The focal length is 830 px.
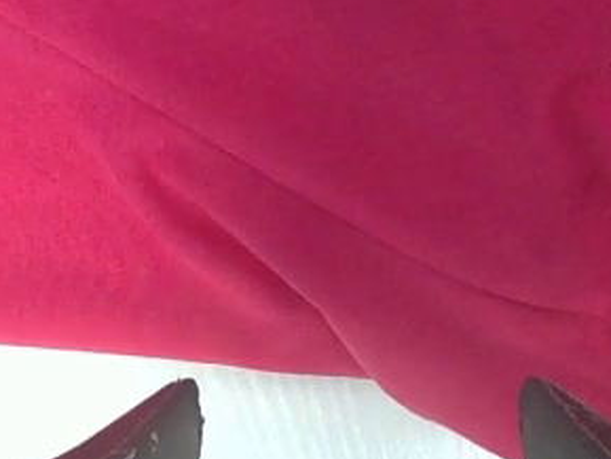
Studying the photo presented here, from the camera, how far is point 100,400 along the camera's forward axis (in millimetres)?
229

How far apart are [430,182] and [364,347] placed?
0.134ft

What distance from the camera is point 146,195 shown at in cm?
19.0

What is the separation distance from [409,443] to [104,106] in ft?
0.357

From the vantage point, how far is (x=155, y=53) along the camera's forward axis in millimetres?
170

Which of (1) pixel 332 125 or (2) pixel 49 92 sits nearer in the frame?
(1) pixel 332 125

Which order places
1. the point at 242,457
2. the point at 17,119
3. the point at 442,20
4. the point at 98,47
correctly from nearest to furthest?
the point at 442,20
the point at 98,47
the point at 17,119
the point at 242,457

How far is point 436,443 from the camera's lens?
0.671 feet

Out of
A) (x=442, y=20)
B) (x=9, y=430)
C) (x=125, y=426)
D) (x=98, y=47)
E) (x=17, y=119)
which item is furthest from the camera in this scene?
(x=9, y=430)

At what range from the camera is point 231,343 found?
19.6cm

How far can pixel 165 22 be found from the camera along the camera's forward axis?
0.549 ft

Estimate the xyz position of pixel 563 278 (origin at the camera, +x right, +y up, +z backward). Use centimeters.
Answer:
(5.3, -0.9, -16.3)

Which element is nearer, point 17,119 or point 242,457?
point 17,119

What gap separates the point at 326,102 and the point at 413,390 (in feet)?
0.216

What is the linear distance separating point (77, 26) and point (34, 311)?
0.239ft

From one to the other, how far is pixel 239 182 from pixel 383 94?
1.58 inches

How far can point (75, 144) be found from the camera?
193mm

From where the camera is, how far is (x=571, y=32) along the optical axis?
0.482 ft

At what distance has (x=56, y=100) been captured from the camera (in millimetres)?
190

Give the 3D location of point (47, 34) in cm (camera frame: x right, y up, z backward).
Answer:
(-5.2, 4.0, -17.7)

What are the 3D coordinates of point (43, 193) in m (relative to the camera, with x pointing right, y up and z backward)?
(-0.061, 0.009, -0.200)

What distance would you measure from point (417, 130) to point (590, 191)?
1.39 inches
